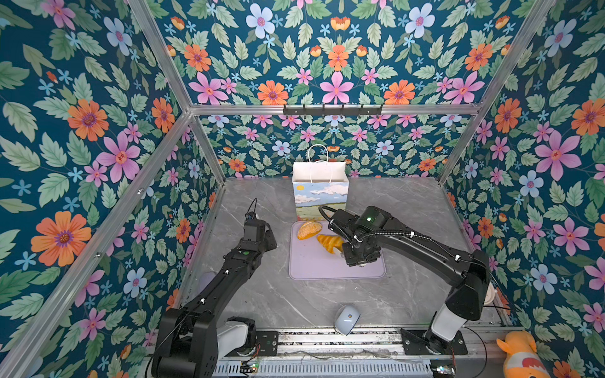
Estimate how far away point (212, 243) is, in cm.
100.1
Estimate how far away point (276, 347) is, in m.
0.75
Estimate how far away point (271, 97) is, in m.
0.92
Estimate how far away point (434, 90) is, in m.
0.90
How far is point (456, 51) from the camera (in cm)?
79.5
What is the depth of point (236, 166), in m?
1.22
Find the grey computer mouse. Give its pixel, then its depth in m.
(347, 317), 0.726 m
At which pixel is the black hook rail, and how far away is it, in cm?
(304, 111), 93.9 cm
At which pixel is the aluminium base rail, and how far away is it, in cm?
(362, 343), 77.1 cm
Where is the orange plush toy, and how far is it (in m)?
(522, 360), 0.661 m
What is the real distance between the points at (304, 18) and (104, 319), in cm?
103.5
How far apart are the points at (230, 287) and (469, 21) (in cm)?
103.6
